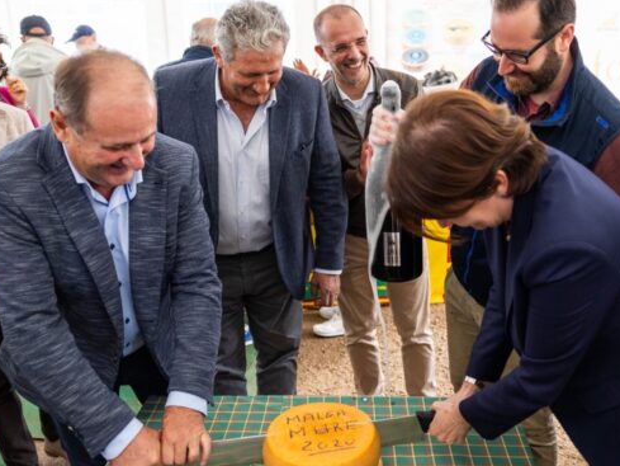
- To pick up the person in background at <261, 187>, how wide is it across?
- ~1.5 feet
- Which one's nearer, the person in background at <261, 187> or the man in grey blazer at <105, 271>?
- the man in grey blazer
